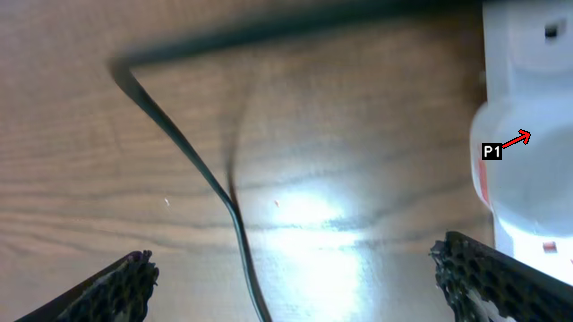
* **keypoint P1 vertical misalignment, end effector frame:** 4.1 cm up
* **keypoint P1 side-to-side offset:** 7.6 cm to the right
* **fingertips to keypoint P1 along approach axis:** 1.3 cm
